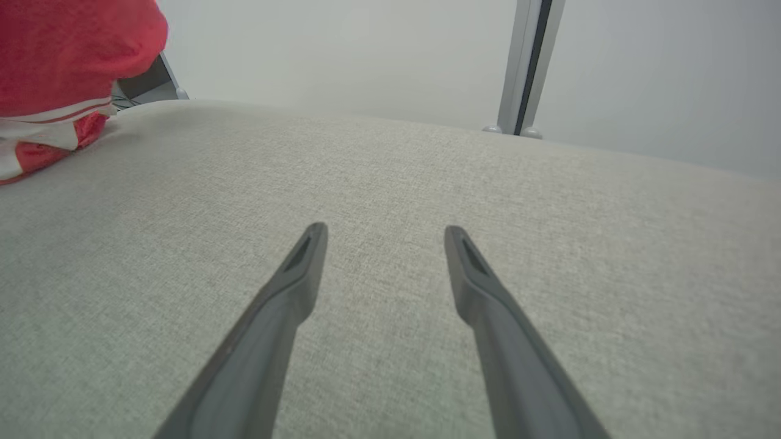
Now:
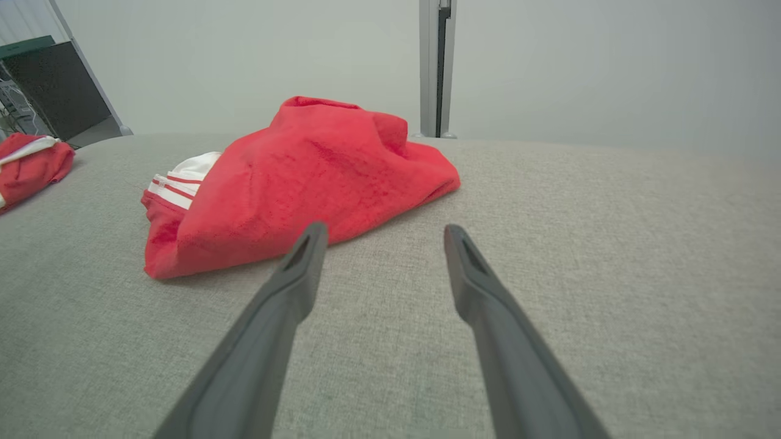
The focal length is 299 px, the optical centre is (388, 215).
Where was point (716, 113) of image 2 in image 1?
out of view
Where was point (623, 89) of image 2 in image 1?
[778, 102]
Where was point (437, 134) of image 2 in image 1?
[516, 129]
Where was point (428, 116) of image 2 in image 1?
[509, 110]
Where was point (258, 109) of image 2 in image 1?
[313, 84]
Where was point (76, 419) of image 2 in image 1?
out of view
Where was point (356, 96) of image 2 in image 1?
[424, 77]
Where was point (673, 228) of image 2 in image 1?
out of view
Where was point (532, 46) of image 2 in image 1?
[665, 31]
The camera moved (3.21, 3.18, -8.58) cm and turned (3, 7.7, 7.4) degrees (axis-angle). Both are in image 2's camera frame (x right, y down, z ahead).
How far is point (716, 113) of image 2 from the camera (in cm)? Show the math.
Same point in image 1: out of view, so can't triangulate
Depth by eye: about 51.4 cm
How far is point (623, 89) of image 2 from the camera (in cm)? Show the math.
Same point in image 1: (778, 102)
Lens distortion: too large to triangulate
Depth by eye: about 54.1 cm
